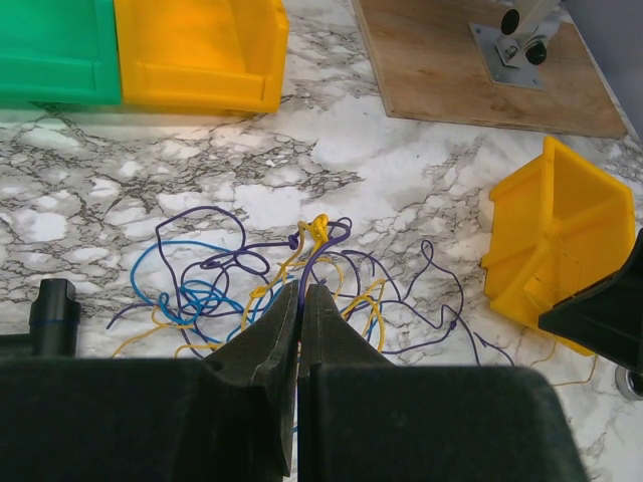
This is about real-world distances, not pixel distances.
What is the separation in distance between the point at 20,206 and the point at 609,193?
52.7 centimetres

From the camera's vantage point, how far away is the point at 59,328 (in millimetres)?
224

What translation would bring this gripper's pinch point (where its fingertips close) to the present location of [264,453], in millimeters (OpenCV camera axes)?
(-3, 15, -86)

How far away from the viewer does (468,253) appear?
1.303ft

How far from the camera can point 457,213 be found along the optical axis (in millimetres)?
411

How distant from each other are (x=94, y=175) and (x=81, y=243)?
53 millimetres

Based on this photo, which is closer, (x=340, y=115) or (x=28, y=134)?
(x=28, y=134)

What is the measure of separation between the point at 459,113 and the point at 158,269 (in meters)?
0.369

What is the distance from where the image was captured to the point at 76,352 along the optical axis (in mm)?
241

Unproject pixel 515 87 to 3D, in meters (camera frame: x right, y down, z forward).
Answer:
(0.255, -0.210, 0.519)

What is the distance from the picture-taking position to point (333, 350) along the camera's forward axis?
8.4cm

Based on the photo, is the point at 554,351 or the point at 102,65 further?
the point at 554,351

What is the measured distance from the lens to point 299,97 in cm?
38.5

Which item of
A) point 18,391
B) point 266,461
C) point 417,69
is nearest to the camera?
point 18,391

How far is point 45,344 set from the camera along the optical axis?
0.218m

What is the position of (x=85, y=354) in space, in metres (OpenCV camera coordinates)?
(-0.148, 0.068, 0.242)

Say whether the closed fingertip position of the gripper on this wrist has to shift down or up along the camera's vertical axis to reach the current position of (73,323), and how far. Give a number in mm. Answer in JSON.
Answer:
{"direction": "down", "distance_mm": 28}

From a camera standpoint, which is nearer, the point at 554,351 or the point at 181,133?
the point at 181,133

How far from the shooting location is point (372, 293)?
33.7 cm

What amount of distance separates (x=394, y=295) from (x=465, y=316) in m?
0.078

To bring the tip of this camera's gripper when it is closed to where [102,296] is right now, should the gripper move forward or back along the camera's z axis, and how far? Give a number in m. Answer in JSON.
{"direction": "forward", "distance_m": 0.109}

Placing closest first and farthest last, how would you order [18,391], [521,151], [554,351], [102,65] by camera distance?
1. [18,391]
2. [102,65]
3. [554,351]
4. [521,151]

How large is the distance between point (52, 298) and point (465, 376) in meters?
0.258

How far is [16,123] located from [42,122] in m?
0.015

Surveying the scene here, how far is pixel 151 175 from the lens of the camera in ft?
0.983

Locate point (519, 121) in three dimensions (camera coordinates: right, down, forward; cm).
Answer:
(24.9, -15.9, 49.7)

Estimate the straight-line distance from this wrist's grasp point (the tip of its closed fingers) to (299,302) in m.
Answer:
0.026
